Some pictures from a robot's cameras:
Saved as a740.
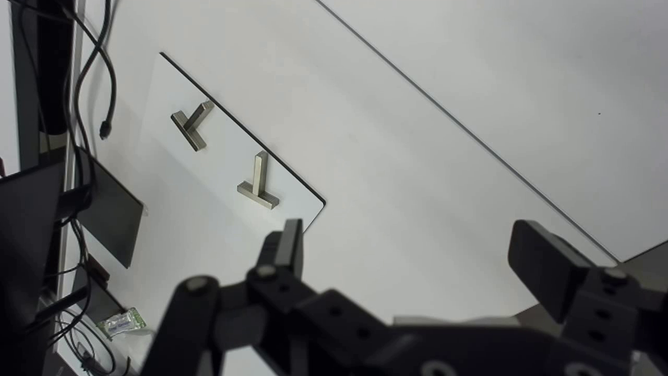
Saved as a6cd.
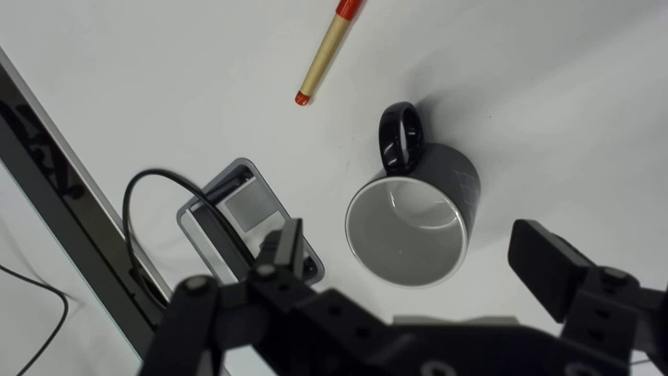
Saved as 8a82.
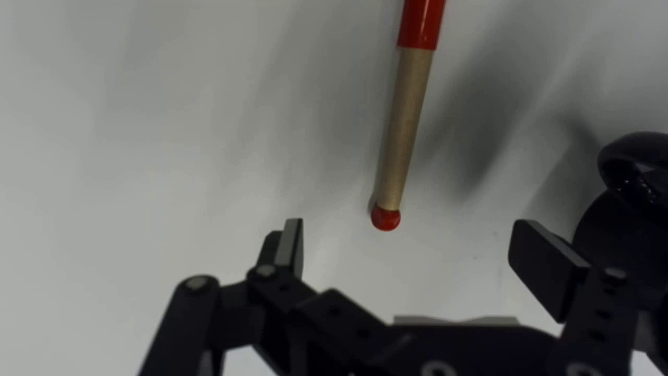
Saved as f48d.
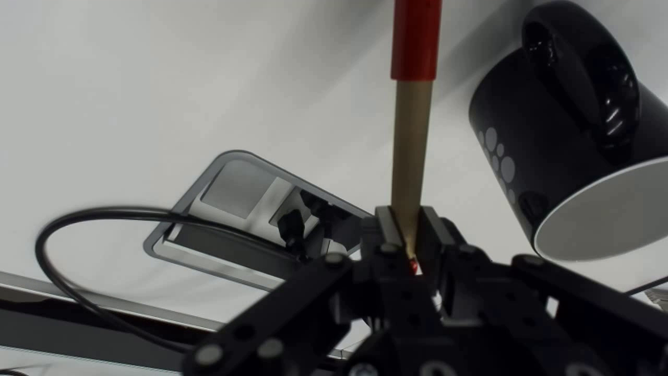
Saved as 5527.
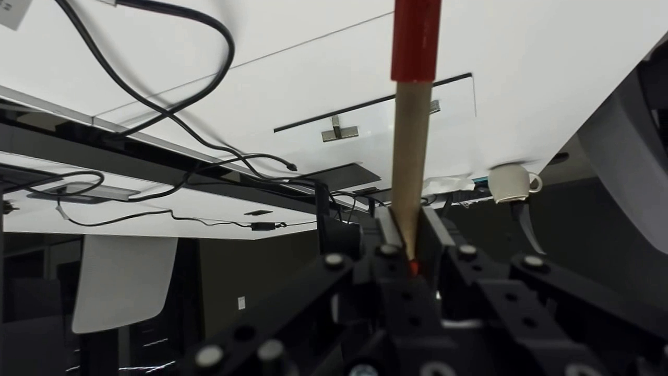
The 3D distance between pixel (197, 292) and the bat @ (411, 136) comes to 456.8 centimeters.
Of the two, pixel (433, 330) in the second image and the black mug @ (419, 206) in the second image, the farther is the black mug @ (419, 206) in the second image.
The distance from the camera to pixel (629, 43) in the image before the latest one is 22.2 centimeters.
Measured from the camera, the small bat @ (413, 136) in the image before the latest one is 14.8 centimeters away.
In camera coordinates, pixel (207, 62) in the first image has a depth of 49.4 centimeters.
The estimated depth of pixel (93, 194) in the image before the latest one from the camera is 28.4 centimeters.
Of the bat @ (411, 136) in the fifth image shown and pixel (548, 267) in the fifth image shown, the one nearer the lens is pixel (548, 267) in the fifth image shown.
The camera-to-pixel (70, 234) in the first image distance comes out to 101.8 centimeters.
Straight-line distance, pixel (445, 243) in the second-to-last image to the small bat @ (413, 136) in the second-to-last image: 4.3 centimeters.
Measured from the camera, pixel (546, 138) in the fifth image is 88.4 centimeters away.
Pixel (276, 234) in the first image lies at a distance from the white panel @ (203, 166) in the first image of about 47.5 centimeters.
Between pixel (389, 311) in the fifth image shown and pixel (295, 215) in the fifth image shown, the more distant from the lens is pixel (295, 215) in the fifth image shown.
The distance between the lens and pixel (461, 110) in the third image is 18.3 centimeters.
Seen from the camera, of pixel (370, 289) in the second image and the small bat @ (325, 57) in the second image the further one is pixel (370, 289) in the second image.
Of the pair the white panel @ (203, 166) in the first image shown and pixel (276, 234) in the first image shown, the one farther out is the white panel @ (203, 166) in the first image shown.
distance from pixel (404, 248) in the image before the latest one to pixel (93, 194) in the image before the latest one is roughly 25.4 centimeters
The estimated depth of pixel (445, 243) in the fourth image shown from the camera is 13.5 centimeters.
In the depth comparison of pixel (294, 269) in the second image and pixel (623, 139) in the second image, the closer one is pixel (294, 269) in the second image.
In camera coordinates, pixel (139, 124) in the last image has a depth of 54.8 centimeters.
